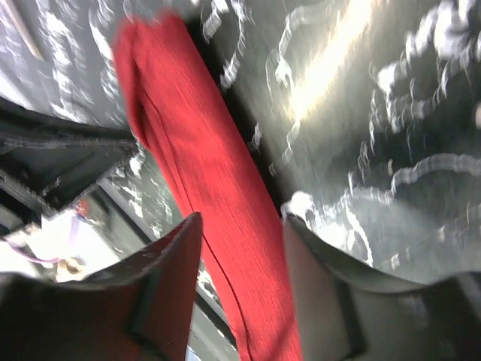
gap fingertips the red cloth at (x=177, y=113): 81 millimetres
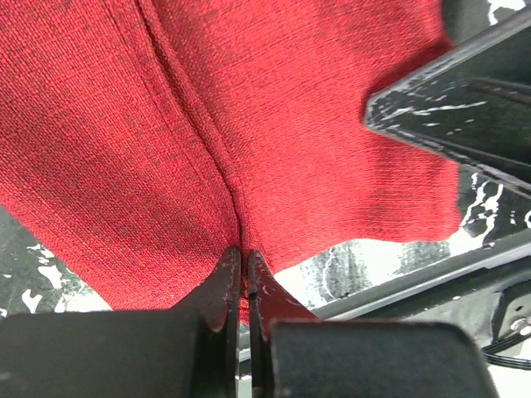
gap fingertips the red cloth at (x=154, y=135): 64 millimetres
